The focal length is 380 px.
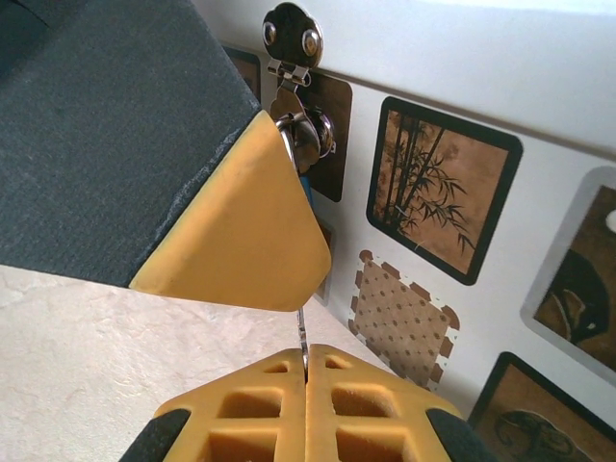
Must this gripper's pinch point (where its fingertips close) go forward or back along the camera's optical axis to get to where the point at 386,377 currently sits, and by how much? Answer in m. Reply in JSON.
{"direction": "back", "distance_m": 0.019}

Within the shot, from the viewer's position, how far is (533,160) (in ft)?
0.174

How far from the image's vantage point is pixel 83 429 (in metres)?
0.204

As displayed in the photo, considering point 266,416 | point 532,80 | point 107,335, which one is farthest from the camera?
point 107,335

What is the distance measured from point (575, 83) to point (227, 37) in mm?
90

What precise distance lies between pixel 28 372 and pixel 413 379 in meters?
0.257

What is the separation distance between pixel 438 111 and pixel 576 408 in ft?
0.175

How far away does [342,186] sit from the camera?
0.295ft

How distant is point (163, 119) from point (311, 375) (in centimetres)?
5.5

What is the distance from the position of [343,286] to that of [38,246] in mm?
71

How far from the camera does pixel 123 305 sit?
0.824 ft

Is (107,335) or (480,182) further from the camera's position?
(107,335)

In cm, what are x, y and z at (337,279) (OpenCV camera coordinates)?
(0.9, 1.4, 10.5)

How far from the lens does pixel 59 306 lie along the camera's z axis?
0.269 m

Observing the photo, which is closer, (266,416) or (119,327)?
(266,416)

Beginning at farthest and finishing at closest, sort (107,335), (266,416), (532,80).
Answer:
(107,335) > (266,416) > (532,80)

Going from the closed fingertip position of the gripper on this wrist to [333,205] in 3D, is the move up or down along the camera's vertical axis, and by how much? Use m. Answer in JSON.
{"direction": "up", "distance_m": 0.040}

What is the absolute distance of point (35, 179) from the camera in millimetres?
55

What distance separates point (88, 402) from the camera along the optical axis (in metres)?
0.213

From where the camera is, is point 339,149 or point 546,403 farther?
point 339,149

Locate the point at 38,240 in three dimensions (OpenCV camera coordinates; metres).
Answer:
(-0.039, 0.002, 0.055)

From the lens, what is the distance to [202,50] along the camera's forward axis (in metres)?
0.063

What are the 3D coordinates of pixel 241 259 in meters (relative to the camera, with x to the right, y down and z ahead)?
(-0.012, 0.006, 0.070)

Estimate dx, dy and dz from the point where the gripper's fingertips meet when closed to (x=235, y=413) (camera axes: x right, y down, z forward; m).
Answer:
(-0.014, 0.002, -0.020)

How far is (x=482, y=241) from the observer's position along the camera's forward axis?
0.209 ft

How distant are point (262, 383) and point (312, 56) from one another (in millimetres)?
68

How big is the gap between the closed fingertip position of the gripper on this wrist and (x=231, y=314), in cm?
13.7
